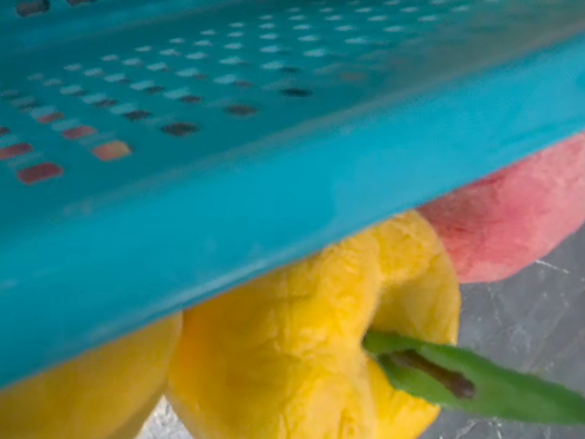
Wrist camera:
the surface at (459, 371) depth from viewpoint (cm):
13.3
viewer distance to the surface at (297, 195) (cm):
6.7
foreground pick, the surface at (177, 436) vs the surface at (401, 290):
surface at (401, 290)
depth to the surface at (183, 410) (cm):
14.0
